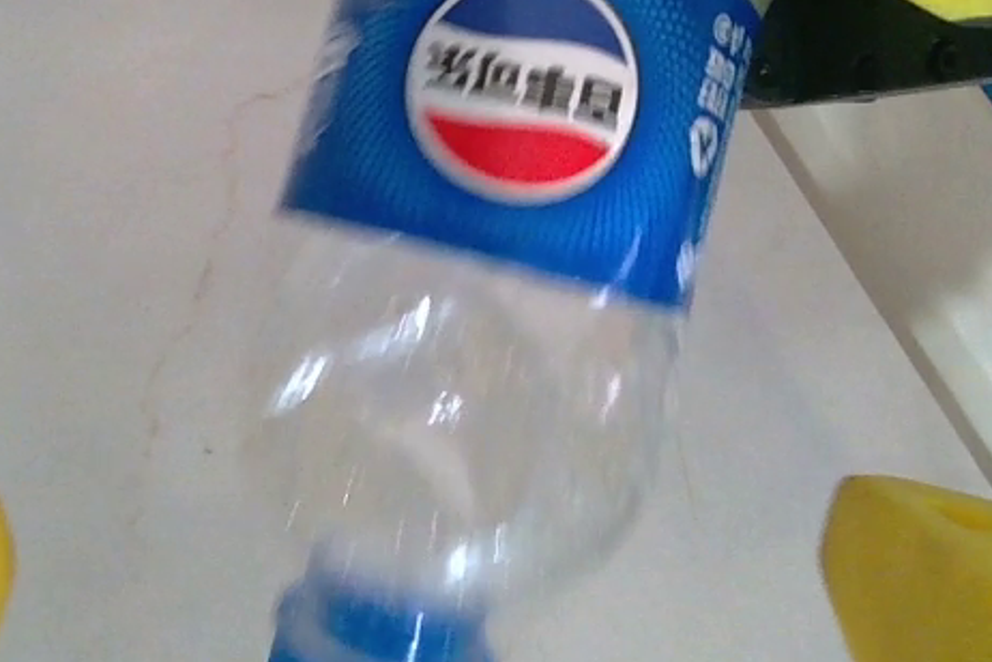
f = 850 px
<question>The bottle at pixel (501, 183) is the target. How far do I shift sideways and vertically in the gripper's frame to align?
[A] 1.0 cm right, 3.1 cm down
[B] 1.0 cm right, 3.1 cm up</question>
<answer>B</answer>
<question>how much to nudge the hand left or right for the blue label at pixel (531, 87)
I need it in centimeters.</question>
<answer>1.4 cm right.</answer>
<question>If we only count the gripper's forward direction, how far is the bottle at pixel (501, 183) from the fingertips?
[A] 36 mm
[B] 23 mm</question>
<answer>B</answer>
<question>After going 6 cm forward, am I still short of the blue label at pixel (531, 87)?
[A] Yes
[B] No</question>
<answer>B</answer>
